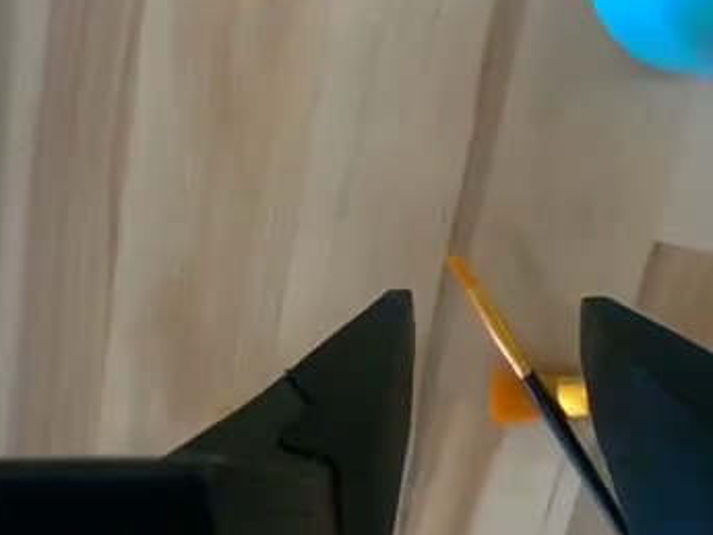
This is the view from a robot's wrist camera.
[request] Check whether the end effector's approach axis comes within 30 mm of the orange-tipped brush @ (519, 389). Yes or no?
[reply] No.
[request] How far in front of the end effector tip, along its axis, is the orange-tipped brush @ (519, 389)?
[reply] I'd say 50 mm.
